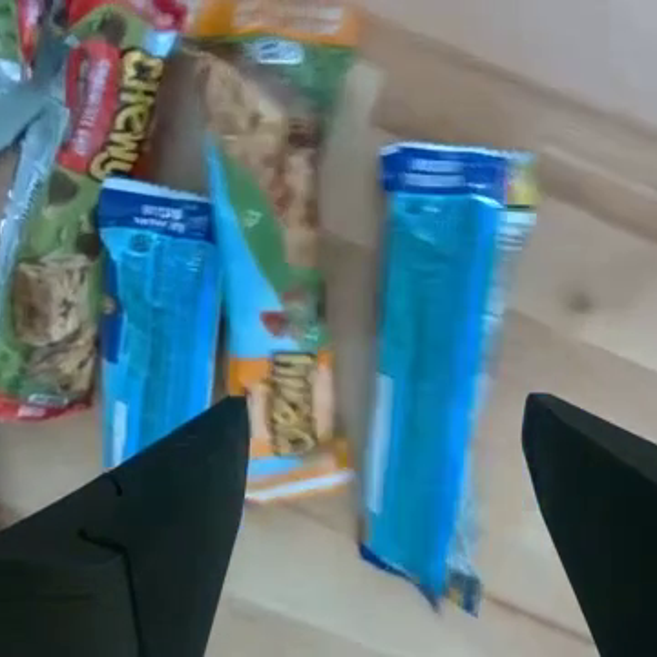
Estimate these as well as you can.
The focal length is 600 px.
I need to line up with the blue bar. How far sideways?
1.3 centimetres right
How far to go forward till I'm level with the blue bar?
4.2 centimetres
